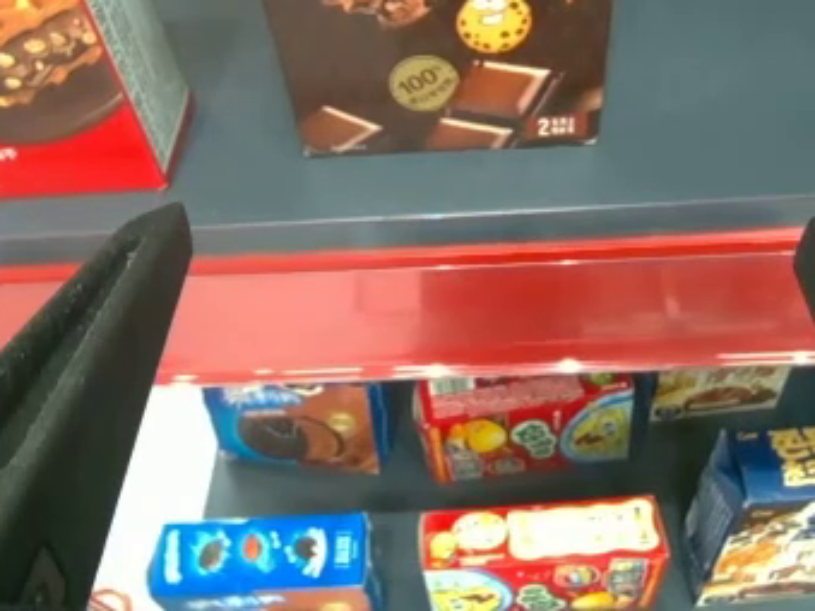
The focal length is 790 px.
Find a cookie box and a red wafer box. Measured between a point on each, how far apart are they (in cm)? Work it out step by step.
Cookie box: at (263, 576), depth ≈ 47.9 cm
Red wafer box: at (518, 561), depth ≈ 47.7 cm
Gap in the image plane ≈ 15.5 cm
Depth gap = 47.9 - 47.7 = 0.2 cm
Distance = √(gap in the image plane² + depth gap²) = √(15.5² + 0.2²) = 15.5 cm
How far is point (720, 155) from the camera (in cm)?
22.5
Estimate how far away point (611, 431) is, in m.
0.57
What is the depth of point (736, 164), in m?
0.22
